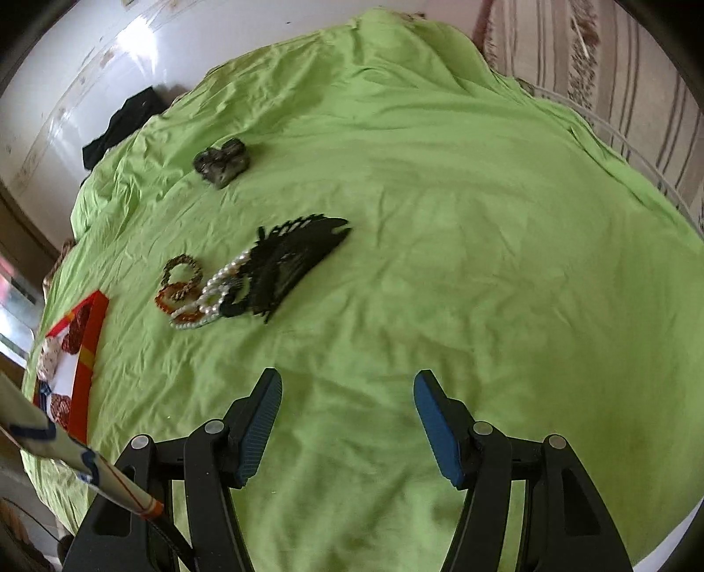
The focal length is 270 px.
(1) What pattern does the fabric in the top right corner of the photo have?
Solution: It has vertical stripes, with a band of darker decorative patterning.
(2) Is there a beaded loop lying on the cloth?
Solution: Yes, there is.
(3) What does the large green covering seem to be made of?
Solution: It seems to be made of thin, wrinkled fabric.
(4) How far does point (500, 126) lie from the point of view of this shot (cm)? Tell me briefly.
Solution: Roughly 24.9 centimeters from the viewpoint.
